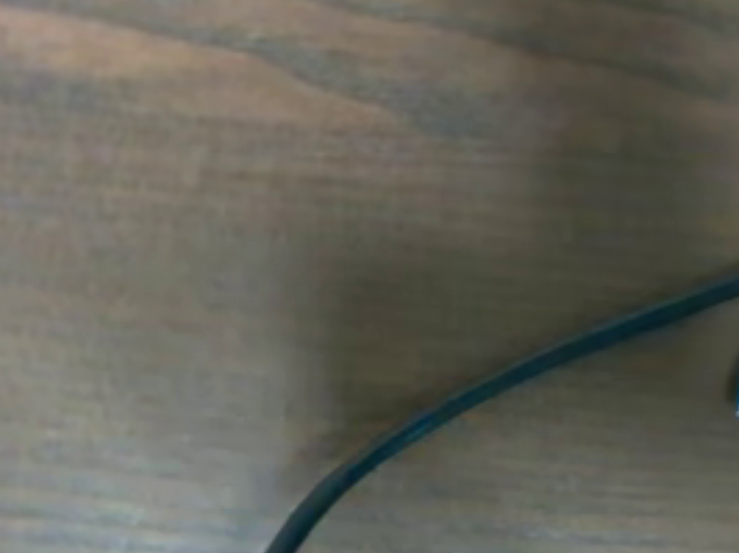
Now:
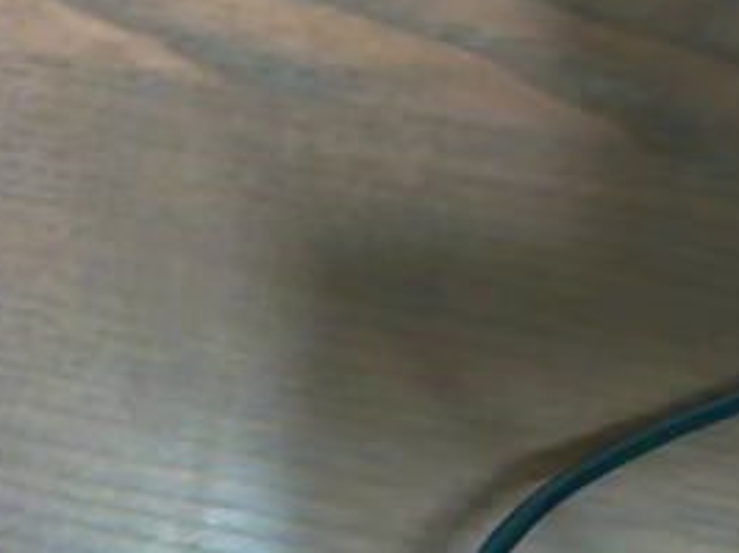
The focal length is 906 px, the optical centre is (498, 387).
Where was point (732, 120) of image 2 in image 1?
[500, 97]
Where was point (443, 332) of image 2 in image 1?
[232, 325]
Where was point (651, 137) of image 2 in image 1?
[423, 120]
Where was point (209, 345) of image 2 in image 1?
[1, 360]
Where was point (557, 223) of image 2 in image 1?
[336, 211]
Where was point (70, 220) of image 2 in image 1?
out of view
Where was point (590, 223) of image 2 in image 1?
[369, 208]
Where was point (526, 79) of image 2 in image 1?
[296, 74]
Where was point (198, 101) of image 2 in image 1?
out of view
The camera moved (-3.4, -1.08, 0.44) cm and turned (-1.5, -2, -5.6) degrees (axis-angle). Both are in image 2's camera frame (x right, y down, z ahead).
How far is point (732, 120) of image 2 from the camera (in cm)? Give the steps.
In image 1: (500, 97)
Lens distortion: small
Without the rotation = (500, 97) rotated by (1.5, 2, 5.6) degrees = (562, 73)
Parallax in x = 562 - 732 = -170 px
Pixels from centre = 562 - 498 = 64 px
Depth = (focal length × move right - pixels from centre × move ahead) / parallax = (906 × (-3.4) - 64 × 0.44) / (-170) = (-3080.4 - 28.16) / (-170) = -3108.56 / (-170) = 18.3 cm
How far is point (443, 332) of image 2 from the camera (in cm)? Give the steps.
In image 1: (232, 325)
Lens distortion: small
Without the rotation = (232, 325) rotated by (1.5, 2, 5.6) degrees = (274, 278)
Parallax in x = 274 - 443 = -169 px
Pixels from centre = 274 - 498 = -224 px
Depth = (focal length × move right - pixels from centre × move ahead) / parallax = (906 × (-3.4) - (-224) × 0.44) / (-169) = (-3080.4 - (-98.56)) / (-169) = -2981.84 / (-169) = 17.6 cm
